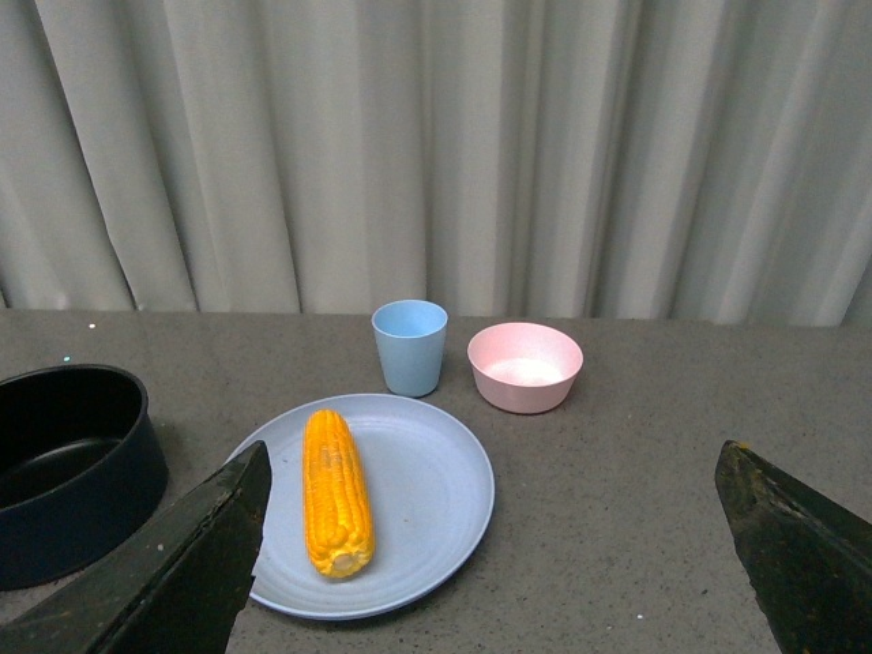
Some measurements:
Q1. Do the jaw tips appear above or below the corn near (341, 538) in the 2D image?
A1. Above.

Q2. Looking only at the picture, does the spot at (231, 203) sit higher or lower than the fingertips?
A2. Higher.

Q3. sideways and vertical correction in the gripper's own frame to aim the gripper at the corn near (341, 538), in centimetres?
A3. 7.3 centimetres left, 23.2 centimetres down.

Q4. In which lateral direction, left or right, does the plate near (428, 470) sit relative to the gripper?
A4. Left.

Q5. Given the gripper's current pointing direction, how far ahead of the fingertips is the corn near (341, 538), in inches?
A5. Approx. 6.7 inches.

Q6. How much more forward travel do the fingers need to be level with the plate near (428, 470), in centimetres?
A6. Approx. 27.5 centimetres.

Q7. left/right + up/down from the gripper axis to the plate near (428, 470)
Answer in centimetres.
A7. 1.6 centimetres left, 27.2 centimetres down.

